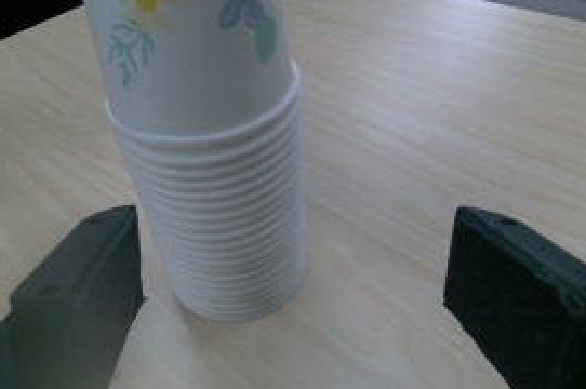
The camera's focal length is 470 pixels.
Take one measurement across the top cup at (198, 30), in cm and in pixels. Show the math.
Real span ~ 5.9 cm
Edges: (95, 49), (283, 16)
Span in the image = sqrt((283 - 95)**2 + (49 - 16)**2) = 191 px
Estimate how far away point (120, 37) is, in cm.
13.5
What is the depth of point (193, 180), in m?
0.163
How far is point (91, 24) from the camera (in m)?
0.143
